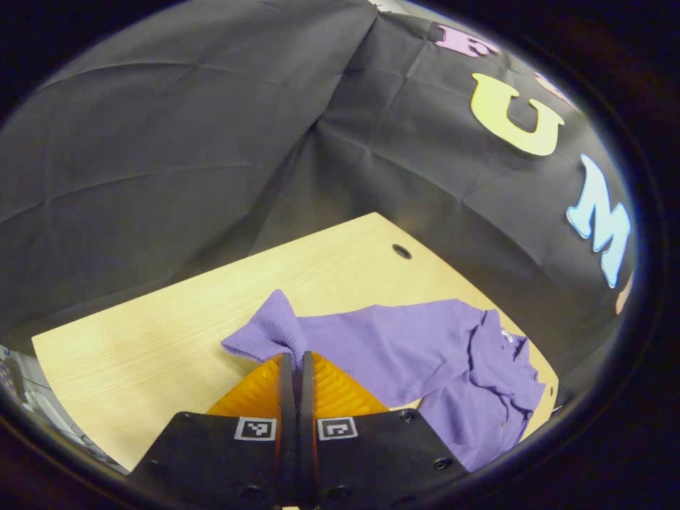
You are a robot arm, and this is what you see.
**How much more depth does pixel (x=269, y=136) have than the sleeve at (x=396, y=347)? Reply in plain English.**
It's 43.4 centimetres deeper.

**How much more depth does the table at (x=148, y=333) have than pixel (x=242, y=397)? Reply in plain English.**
It's 8.9 centimetres deeper.

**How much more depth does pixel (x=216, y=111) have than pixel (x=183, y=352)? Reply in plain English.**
It's 30.3 centimetres deeper.

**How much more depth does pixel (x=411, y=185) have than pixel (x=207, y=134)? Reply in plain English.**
It's 21.0 centimetres deeper.

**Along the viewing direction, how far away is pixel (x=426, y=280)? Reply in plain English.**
Its depth is about 47.8 centimetres.

